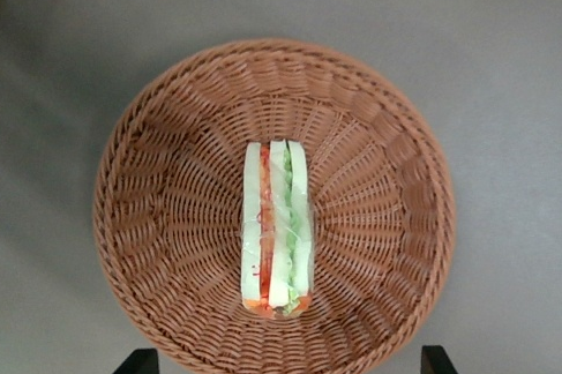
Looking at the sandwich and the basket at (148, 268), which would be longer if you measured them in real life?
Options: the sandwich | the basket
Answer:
the basket
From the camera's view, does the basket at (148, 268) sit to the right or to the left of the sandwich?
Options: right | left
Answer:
left
